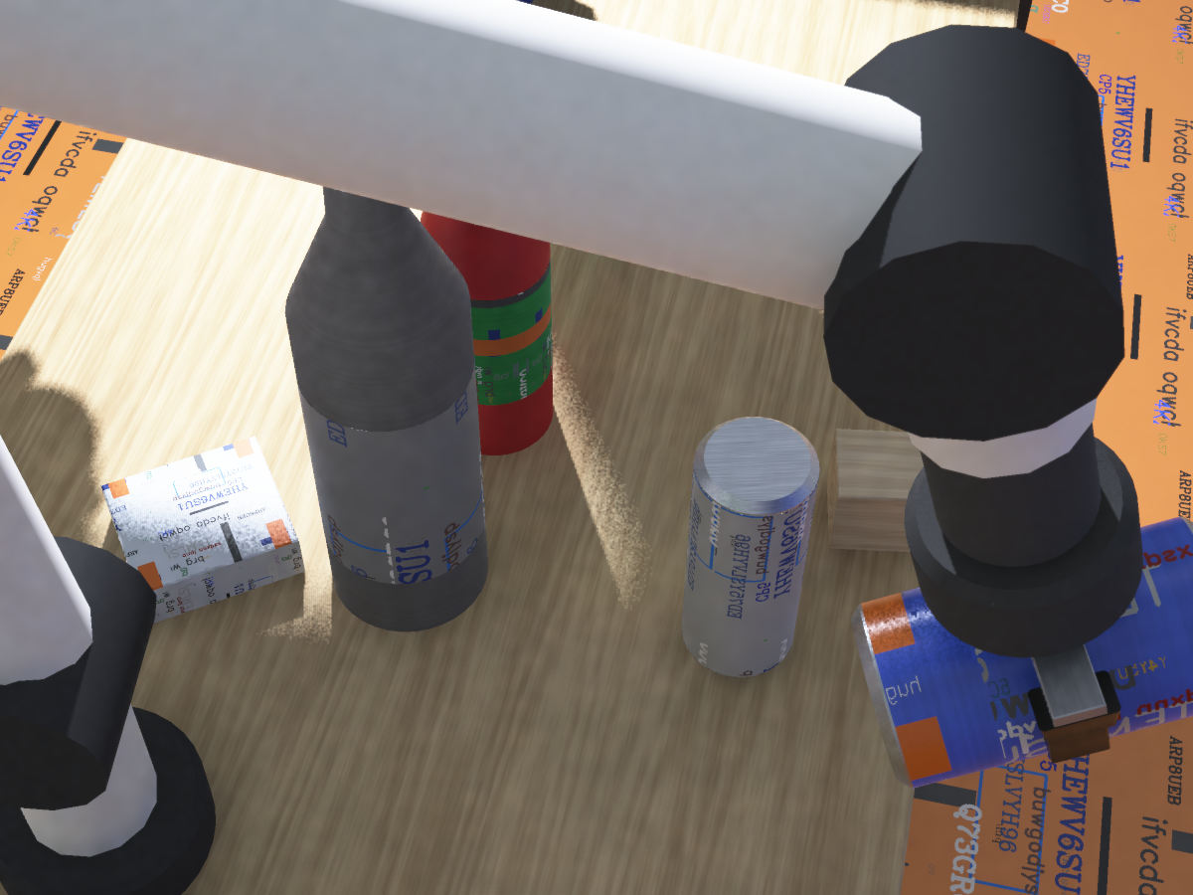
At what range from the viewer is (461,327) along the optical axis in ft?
2.50

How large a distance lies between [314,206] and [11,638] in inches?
18.30

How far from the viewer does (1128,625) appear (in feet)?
2.01

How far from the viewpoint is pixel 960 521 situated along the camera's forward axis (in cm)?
55.2

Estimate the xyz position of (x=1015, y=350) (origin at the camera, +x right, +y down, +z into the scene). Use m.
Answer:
(0.102, -0.024, 0.457)

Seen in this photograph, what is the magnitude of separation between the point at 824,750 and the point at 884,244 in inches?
17.74

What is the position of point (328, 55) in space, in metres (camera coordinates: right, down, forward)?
(-0.063, -0.092, 0.438)

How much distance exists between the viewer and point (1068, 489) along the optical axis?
21.12 inches

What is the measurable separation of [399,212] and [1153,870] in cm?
103.6

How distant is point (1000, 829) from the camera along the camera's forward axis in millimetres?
1525

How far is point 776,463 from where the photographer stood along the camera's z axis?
78.5 centimetres

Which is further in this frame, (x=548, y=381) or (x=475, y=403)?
(x=548, y=381)

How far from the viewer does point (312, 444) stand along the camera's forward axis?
2.654 feet

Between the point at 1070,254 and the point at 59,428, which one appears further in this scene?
the point at 59,428

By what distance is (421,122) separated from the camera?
17.43 inches

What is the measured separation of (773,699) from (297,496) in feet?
0.85

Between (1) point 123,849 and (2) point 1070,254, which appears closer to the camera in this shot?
(2) point 1070,254
